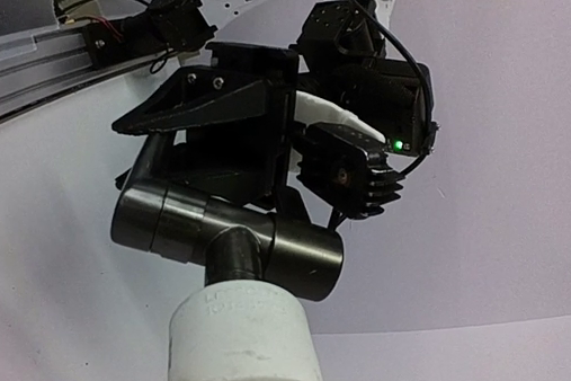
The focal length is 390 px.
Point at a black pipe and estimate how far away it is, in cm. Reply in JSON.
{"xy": [229, 232], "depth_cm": 13.5}
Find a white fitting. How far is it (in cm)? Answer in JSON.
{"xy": [248, 360], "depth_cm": 7.4}
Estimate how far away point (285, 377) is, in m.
0.072
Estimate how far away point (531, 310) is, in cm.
77.1
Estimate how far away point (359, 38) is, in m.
0.298
